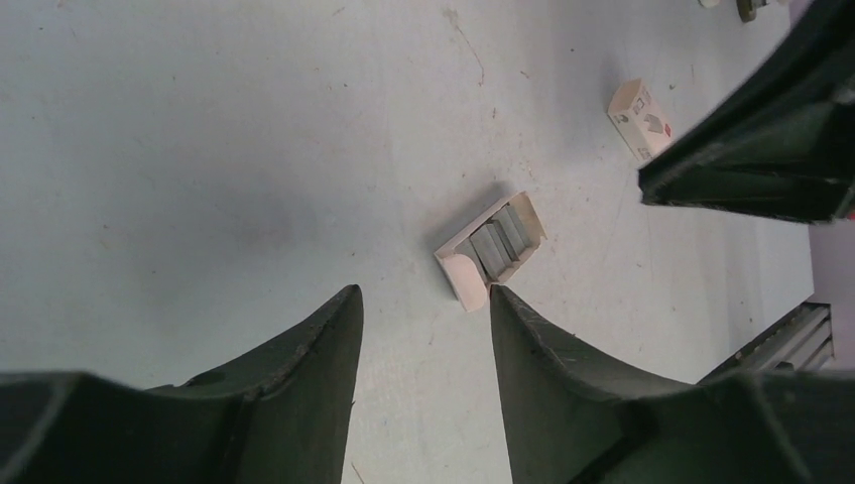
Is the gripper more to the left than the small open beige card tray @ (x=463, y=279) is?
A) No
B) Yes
B) Yes
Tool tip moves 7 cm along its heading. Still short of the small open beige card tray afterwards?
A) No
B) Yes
A) No
